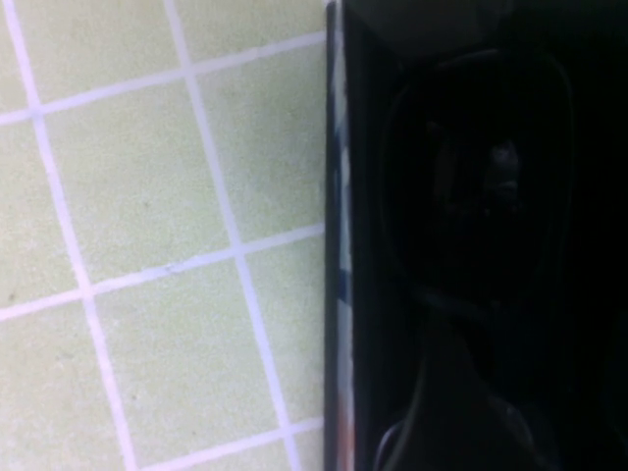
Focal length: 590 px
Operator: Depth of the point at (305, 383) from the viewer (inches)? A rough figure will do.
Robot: Close to 6 inches.
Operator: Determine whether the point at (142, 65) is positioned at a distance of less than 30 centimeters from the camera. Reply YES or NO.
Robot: YES
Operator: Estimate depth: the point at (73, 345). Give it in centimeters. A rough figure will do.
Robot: Roughly 15 centimeters.
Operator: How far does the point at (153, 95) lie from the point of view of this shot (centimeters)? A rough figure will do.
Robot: The depth is 15 centimeters.
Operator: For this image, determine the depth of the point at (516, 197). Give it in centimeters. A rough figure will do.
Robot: It's 14 centimeters away.
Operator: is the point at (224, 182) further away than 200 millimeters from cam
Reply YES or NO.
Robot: NO
